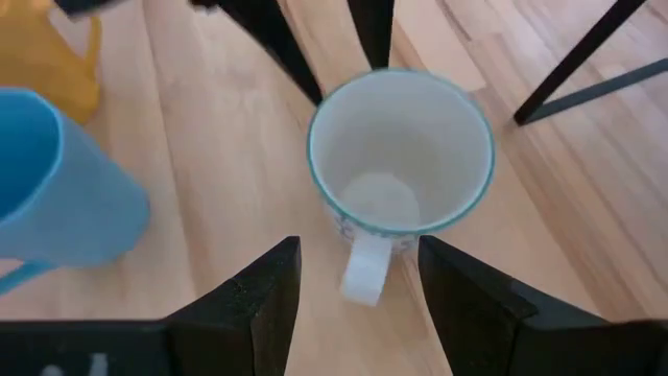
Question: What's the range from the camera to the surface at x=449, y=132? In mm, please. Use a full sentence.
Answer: From the viewpoint of this photo, the surface at x=449, y=132 is 177 millimeters away.

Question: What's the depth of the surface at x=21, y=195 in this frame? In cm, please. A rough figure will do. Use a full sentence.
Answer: Along the camera's viewing axis, the surface at x=21, y=195 is 22 centimeters out.

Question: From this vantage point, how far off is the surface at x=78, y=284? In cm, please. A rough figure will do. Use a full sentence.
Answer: The surface at x=78, y=284 is at a depth of 24 centimeters.

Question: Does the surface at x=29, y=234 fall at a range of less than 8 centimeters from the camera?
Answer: No.

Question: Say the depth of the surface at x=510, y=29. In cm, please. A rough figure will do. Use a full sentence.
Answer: From the viewpoint of this photo, the surface at x=510, y=29 is 31 centimeters away.

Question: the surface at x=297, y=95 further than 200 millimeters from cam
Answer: Yes.

